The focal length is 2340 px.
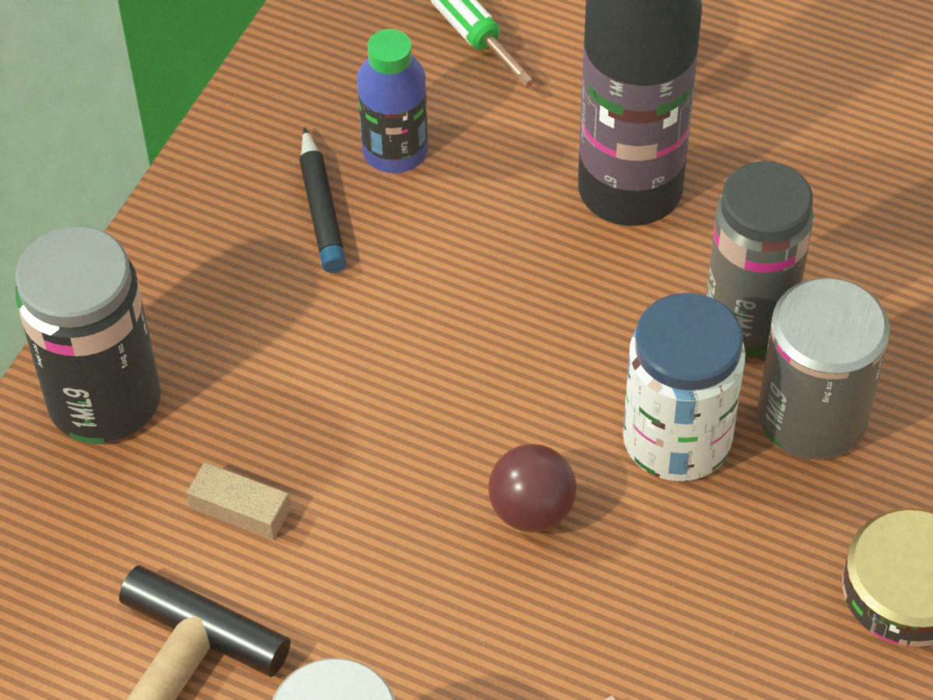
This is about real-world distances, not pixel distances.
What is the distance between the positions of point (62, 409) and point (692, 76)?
0.471 m

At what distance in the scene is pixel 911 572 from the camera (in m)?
1.456

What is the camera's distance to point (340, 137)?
1.707 meters

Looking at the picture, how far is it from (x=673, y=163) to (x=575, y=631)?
345mm

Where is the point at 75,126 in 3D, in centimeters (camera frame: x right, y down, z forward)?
(-39.5, -22.6, 236.0)

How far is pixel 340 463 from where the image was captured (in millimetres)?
1548

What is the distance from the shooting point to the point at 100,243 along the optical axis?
1.466 metres

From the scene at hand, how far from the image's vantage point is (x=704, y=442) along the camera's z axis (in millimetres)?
1495

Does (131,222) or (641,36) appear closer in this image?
(641,36)

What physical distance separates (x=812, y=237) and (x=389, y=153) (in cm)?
30.6

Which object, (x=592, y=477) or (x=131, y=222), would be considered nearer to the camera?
(x=592, y=477)

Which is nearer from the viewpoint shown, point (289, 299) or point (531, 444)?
point (531, 444)

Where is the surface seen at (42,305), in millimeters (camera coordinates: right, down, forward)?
(-261, -28, 1440)

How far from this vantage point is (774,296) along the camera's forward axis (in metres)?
1.529

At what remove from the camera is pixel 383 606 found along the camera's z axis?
1.486 metres

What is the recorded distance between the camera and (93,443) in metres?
1.551

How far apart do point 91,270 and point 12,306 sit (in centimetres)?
94.3
